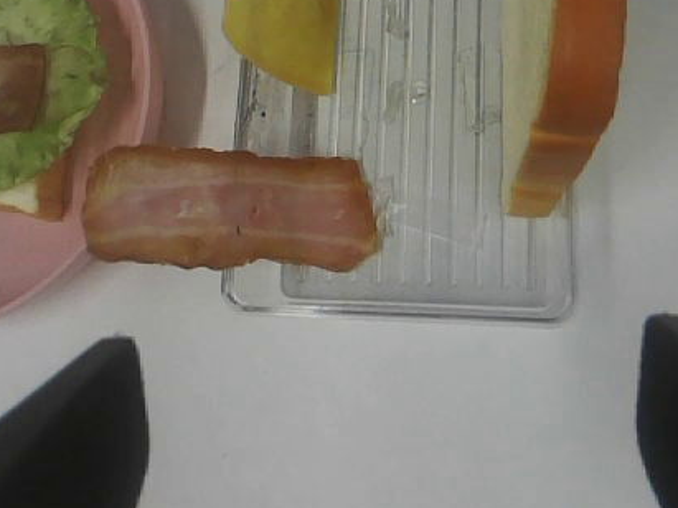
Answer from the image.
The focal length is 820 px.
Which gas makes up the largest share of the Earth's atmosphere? Nitrogen makes up the largest share of the Earth's atmosphere.
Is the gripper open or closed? The gripper is open.
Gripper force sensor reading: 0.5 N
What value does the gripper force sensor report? The gripper force sensor reports 0.5 N.
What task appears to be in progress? Assembling a sandwich.
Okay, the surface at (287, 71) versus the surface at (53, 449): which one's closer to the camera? surface at (53, 449)
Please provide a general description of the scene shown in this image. A strip of bacon lies across the edge of a clear, ridged plastic tray on a white surface, with a slice of bread and a yellow item also on the tray. To the left, a pink plate holds green lettuce and other food. Two dark gripper fingers are visible at the lower left and right edges of the image.
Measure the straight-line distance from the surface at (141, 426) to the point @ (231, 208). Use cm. 19.3
